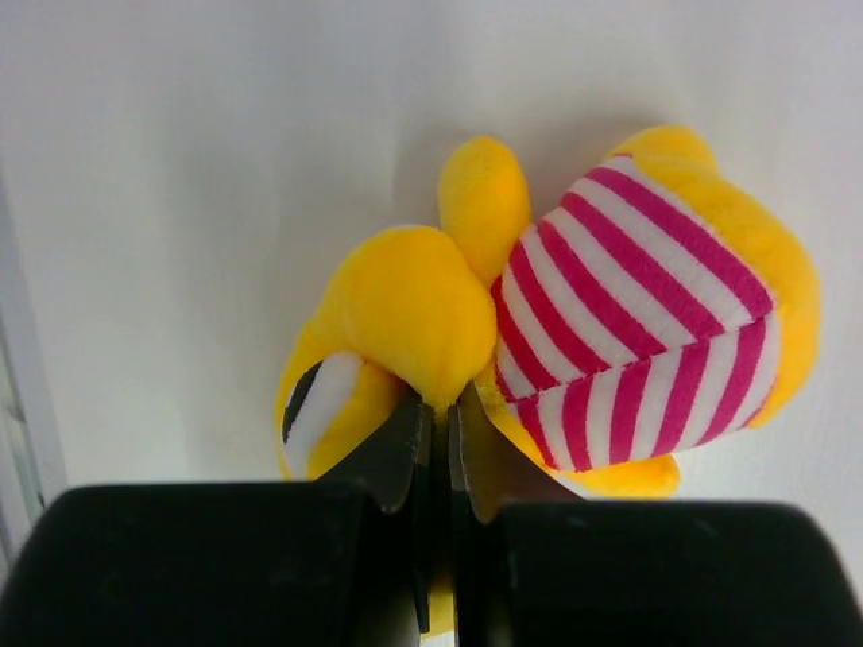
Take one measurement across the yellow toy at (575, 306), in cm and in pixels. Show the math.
Real span ≈ 12.1 cm
Edge pixels: (325, 292), (817, 320)
Apparent span = √((817 - 325)² + (320 - 292)²) = 493 px
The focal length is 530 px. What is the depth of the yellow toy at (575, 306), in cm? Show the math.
Depth = focal length × real span / apparent span = 530 × 12.1 / 493 = 13.0 cm
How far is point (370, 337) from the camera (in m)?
0.132
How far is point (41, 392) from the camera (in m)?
0.190
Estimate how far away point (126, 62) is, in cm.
15.9
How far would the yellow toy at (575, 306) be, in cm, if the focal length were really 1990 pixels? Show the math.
Depth = focal length × real span / apparent span = 1990 × 12.1 / 493 = 48.8 cm
